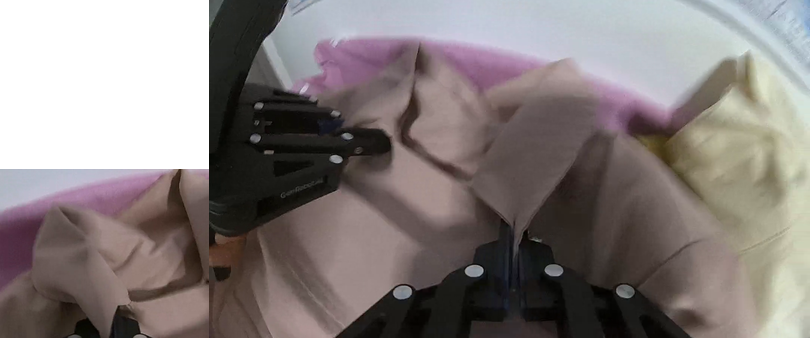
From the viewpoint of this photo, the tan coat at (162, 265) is six inches away.
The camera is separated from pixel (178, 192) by seven inches.
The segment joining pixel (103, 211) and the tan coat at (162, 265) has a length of three inches.
